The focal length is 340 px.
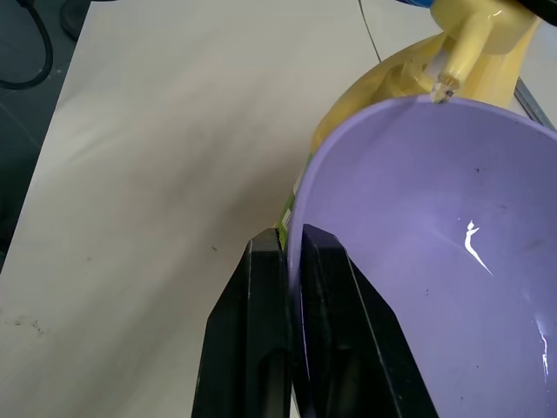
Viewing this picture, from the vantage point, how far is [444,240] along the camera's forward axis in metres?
0.147

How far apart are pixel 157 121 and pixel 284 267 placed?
0.250m

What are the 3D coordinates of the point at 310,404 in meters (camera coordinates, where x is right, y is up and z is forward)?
(0.007, -0.039, 0.068)

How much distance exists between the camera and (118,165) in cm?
25.7

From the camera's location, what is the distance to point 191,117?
0.295 metres

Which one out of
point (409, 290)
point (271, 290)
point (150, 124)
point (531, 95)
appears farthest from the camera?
point (531, 95)

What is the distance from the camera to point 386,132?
0.116 meters

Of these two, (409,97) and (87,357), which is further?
(87,357)

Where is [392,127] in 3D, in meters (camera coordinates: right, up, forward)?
(0.040, 0.027, 0.115)

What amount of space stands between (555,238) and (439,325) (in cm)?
5.9

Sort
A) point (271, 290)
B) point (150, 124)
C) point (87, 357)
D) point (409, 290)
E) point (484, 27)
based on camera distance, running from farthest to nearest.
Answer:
point (150, 124)
point (87, 357)
point (409, 290)
point (484, 27)
point (271, 290)

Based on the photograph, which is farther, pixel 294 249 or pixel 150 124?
pixel 150 124

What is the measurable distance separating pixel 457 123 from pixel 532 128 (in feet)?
0.085

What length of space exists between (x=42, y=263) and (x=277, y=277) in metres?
0.208

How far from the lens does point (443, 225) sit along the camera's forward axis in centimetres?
14.7

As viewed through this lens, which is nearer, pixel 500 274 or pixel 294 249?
pixel 294 249

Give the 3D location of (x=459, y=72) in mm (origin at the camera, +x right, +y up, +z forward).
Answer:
(53, 39, 97)

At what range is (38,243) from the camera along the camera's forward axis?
0.220 metres

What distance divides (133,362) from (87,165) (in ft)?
0.475

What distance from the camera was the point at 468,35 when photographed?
9.7 centimetres

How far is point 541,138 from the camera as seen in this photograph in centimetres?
12.1

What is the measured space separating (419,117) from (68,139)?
0.254 m

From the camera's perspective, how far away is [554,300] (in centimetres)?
13.5
